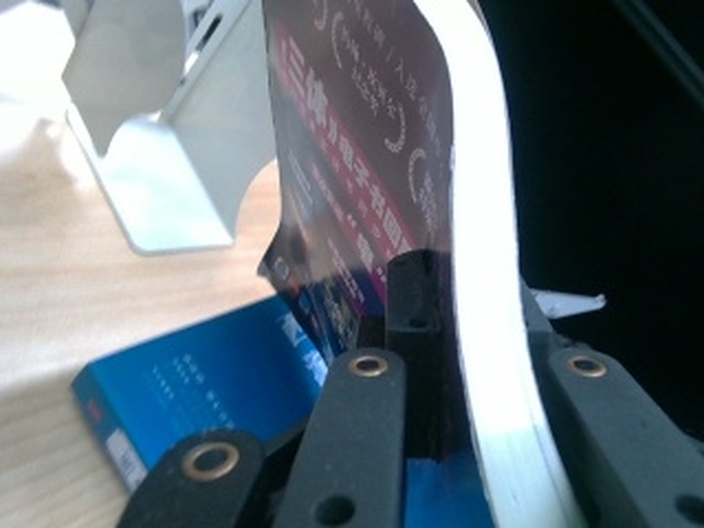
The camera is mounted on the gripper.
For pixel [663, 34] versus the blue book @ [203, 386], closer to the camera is the blue book @ [203, 386].
